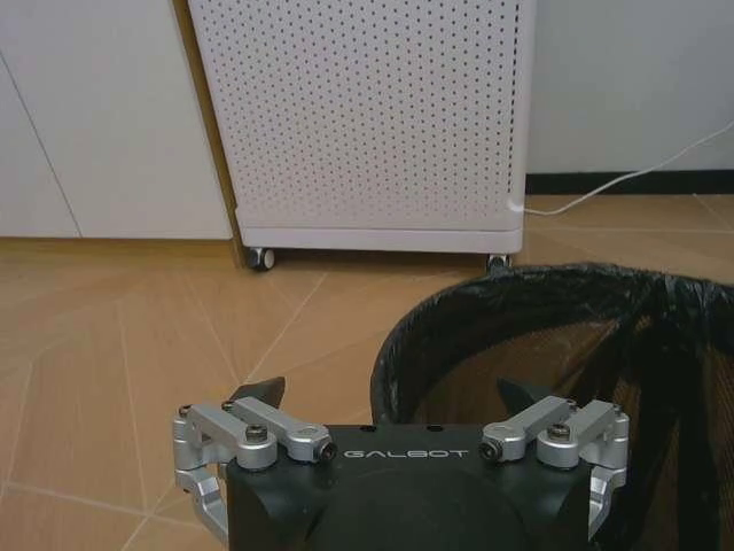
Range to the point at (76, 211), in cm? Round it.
The point at (76, 211) sits about 100 centimeters away.
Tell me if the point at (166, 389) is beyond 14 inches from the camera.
Yes
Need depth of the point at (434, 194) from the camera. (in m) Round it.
Approximately 0.78 meters.
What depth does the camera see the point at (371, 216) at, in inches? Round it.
The camera is 33 inches from the point at (371, 216).
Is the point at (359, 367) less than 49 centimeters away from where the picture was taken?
No
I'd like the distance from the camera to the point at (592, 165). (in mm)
Its depth is about 1143 millimeters.
